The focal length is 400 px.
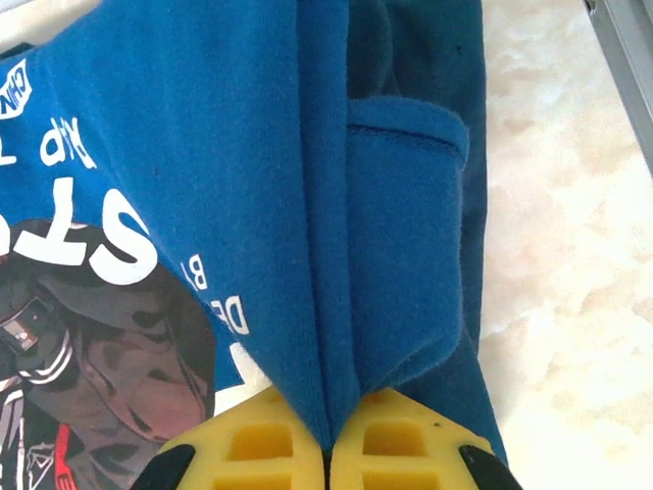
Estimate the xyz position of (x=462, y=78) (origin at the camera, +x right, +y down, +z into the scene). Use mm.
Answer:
(55, -70, 162)

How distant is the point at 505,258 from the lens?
171mm

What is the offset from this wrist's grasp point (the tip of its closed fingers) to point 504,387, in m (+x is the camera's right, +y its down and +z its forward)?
(0.075, 0.023, 0.075)

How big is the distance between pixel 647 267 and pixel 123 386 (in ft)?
0.727

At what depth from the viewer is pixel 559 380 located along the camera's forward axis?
6.56 inches

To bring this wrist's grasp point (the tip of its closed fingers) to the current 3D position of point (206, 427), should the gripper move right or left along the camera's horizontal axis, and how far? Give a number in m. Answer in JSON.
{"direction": "left", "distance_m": 0.022}

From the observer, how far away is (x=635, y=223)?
0.166 metres

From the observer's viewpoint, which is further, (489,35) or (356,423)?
(489,35)

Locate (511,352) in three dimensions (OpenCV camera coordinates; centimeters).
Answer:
(7.8, 4.4, 16.9)

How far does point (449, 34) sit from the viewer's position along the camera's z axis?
15.9 cm

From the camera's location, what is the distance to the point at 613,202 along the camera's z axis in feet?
0.549

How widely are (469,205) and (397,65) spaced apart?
0.063m

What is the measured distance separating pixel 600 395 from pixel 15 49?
319mm

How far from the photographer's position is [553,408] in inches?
6.55

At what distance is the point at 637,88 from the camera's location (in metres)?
0.181

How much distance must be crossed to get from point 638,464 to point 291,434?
0.171m

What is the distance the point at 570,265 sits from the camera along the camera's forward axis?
16.8 cm

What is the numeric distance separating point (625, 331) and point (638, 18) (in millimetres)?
144

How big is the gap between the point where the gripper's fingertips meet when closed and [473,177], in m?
0.115

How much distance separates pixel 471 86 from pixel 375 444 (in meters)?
0.147

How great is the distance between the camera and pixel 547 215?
0.170 m

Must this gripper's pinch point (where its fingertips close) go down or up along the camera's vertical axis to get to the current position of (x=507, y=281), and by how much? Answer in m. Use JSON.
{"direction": "up", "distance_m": 0.022}

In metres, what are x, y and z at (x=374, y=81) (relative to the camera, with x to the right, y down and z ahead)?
(0.017, -0.059, 0.141)

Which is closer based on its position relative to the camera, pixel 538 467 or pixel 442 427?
pixel 442 427

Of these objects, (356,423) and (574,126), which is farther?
(574,126)
